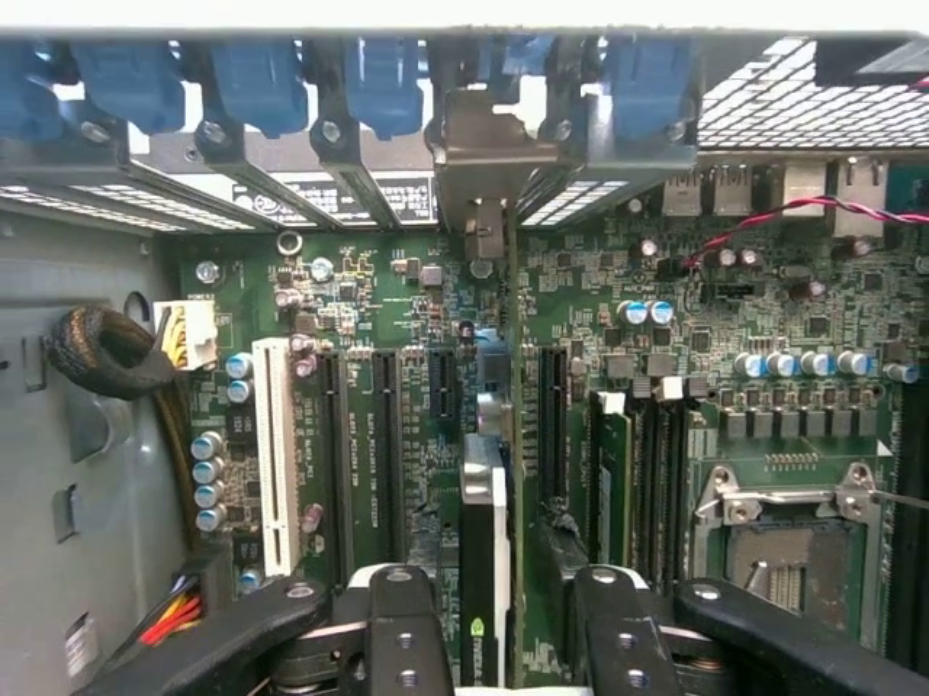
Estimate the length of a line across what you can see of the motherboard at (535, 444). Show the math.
Actual span ~ 27.3 cm
Edges: (194, 479), (900, 407)
Span in pixels = sqrt((900 - 194)**2 + (479 - 407)**2) = 710 px
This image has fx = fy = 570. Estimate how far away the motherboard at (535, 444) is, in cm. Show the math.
Distance from the camera = focal length * actual span / span in pixels = 570 * 27.3 / 710 = 21.9 cm
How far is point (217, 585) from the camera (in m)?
0.204
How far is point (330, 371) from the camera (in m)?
0.210
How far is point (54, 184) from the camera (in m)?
0.110
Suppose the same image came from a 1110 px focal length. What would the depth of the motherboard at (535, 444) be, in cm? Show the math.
Distance from the camera = focal length * actual span / span in pixels = 1110 * 27.3 / 710 = 42.7 cm
